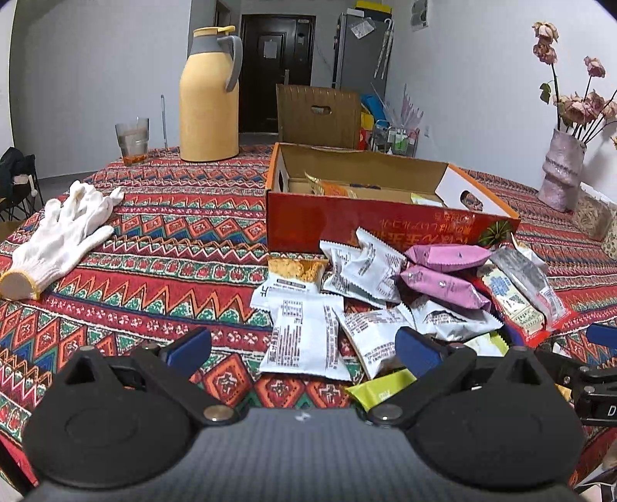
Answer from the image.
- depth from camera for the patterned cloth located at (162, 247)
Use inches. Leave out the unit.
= 12.1
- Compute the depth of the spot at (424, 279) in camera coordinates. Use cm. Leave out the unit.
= 22.4
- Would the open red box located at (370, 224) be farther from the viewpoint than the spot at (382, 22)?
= No
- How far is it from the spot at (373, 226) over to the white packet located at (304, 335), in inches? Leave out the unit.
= 5.9
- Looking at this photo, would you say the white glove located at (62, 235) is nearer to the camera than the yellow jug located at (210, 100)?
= Yes
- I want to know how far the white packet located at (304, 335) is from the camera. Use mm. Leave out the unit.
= 201
